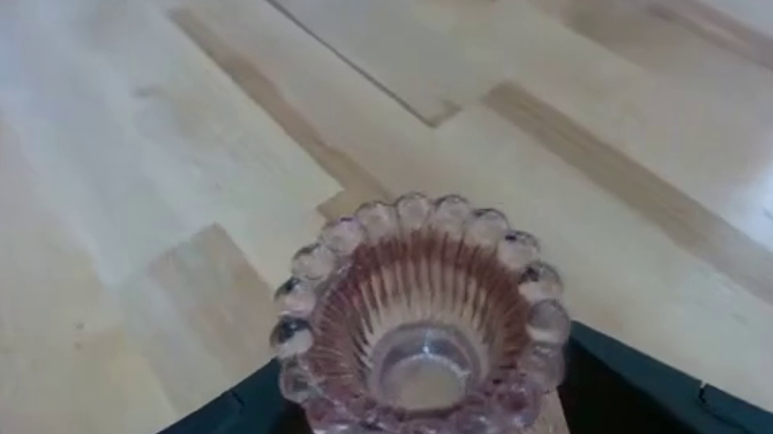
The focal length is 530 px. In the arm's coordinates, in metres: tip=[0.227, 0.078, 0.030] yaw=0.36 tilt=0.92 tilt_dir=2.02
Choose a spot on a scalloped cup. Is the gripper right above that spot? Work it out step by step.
Scalloped cup: pixel (418, 337)
Spot straight below the gripper: (461, 348)
Error right in the image ≈ -0.008 m
Error up in the image ≈ -0.001 m
Image right, in the arm's axes = (cos(yaw), sin(yaw)) = (cos(0.36), sin(0.36)) = (0.936, 0.352)
Image up, in the arm's axes = (-sin(yaw), cos(yaw)) = (-0.352, 0.936)
Move = error right * image right + error up * image up = -0.008 * (0.936, 0.352) + (-0.001) * (-0.352, 0.936) = (-0.007, -0.004) m
New position = tip + move = (0.227, 0.078) + (-0.007, -0.004) = (0.220, 0.074) m
Distance to move = sqrt((-0.007)^2 + (-0.004)^2) = 0.008 m
Lined up (within 0.02 m)? 0.008 < 0.02, so yes
